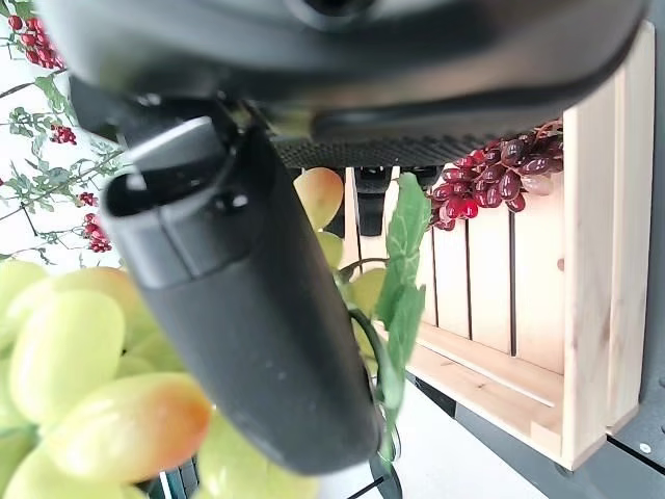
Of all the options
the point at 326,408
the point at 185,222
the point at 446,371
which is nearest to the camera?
the point at 185,222

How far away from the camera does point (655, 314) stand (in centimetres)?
26.7

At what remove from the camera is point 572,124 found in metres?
0.207

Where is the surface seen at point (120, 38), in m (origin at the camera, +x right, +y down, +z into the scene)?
(-0.028, -0.029, 0.041)

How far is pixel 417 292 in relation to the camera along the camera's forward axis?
0.101 metres

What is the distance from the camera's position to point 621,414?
0.275m

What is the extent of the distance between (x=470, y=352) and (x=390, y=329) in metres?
0.368

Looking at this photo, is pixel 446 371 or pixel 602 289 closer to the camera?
pixel 602 289

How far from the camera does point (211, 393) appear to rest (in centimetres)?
6.1

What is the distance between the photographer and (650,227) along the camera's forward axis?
0.847 ft

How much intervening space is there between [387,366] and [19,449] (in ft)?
0.428

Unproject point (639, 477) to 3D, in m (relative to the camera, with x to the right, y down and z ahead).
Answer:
(0.305, 0.217, 0.298)

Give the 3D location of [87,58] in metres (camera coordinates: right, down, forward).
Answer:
(-0.034, -0.028, 0.044)

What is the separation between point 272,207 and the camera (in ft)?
0.183

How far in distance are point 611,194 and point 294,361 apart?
0.282 metres

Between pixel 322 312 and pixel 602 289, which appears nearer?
pixel 322 312

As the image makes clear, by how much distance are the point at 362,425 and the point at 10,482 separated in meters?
0.113

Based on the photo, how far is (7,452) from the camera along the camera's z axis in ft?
0.341

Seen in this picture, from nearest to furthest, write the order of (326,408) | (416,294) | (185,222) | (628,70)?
(185,222)
(326,408)
(416,294)
(628,70)

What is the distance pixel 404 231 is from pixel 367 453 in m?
0.068

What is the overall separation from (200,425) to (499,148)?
1.098 feet

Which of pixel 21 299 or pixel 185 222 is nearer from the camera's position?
pixel 185 222

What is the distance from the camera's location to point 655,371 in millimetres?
275
